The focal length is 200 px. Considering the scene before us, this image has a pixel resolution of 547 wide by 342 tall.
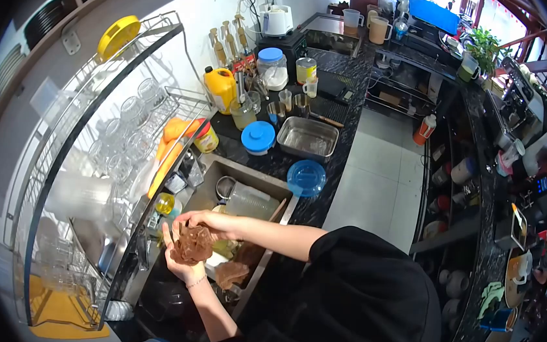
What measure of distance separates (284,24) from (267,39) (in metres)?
0.132

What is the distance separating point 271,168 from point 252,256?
33.5 centimetres

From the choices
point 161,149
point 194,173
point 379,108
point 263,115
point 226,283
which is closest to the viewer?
point 161,149

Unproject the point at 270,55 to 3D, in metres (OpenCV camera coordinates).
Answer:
(-0.016, -0.534, 0.810)

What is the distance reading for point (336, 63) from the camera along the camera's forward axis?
1046 mm

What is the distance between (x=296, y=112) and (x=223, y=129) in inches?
13.25

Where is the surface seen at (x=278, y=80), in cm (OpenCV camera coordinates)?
(2.4, -45.0, 91.7)

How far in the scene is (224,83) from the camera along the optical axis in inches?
30.00

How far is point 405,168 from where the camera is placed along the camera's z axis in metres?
1.584

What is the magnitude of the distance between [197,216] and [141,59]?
0.325 metres

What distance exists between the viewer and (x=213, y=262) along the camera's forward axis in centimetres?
72.2

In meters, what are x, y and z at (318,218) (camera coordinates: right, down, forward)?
(0.148, 0.157, 0.631)

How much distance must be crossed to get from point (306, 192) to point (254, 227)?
33.7 cm

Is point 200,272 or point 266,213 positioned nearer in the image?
point 200,272

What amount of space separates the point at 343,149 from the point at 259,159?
1.150 feet

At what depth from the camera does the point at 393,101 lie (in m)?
1.602

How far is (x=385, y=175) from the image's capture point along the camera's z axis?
1.579 m

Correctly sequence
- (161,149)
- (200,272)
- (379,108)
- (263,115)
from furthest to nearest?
(379,108)
(263,115)
(161,149)
(200,272)

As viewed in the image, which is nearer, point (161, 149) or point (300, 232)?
point (300, 232)

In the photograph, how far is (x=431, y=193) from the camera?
4.446 ft

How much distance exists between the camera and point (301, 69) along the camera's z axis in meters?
0.894

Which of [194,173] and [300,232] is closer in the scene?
[300,232]

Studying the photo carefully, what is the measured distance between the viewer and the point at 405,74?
4.752ft
